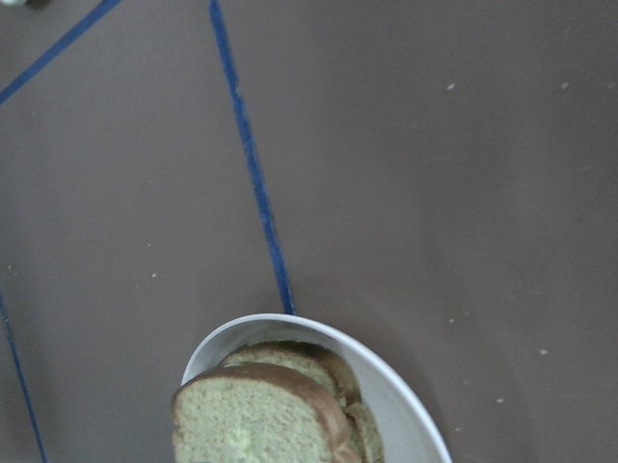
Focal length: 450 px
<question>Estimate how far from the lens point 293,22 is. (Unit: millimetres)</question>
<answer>259 mm</answer>
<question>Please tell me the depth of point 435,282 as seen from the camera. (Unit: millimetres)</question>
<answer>239 mm</answer>
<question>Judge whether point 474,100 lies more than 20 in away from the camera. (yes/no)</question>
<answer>no</answer>
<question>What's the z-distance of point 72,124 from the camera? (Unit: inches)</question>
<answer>15.3 in</answer>
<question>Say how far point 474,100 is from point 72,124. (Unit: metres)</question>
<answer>0.336 m</answer>
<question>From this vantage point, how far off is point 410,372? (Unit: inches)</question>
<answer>10.1 in</answer>
